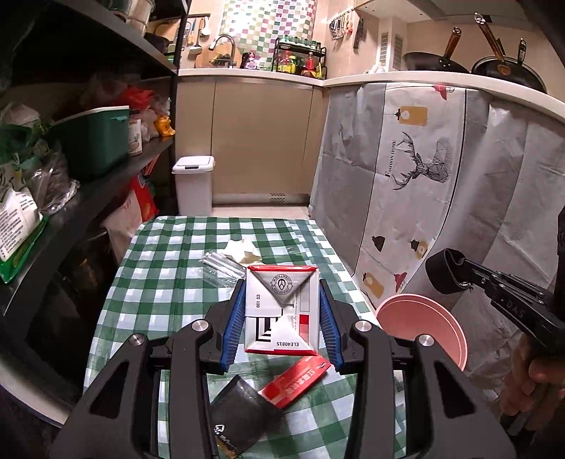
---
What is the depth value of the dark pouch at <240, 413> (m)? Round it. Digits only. 0.17
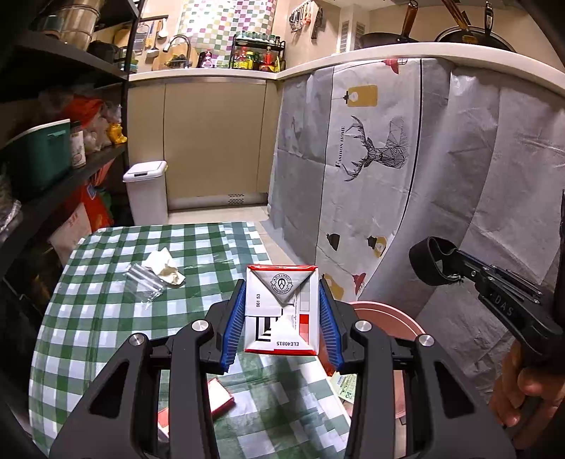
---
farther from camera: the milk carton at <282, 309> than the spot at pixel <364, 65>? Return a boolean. false
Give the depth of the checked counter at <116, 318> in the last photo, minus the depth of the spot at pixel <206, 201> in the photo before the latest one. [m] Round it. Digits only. -0.76
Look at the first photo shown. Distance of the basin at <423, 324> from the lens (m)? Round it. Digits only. 0.42
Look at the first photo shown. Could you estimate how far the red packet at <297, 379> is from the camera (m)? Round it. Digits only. 0.21
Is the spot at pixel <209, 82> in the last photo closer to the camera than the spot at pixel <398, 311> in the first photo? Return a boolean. false
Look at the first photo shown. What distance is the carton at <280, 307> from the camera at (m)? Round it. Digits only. 0.10
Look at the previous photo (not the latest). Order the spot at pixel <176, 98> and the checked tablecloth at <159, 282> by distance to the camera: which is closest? checked tablecloth at <159, 282>
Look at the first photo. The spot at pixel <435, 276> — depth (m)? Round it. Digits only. 0.16
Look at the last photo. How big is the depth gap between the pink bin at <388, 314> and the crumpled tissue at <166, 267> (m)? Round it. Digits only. 0.05
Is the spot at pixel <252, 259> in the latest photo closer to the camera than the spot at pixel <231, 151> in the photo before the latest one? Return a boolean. true
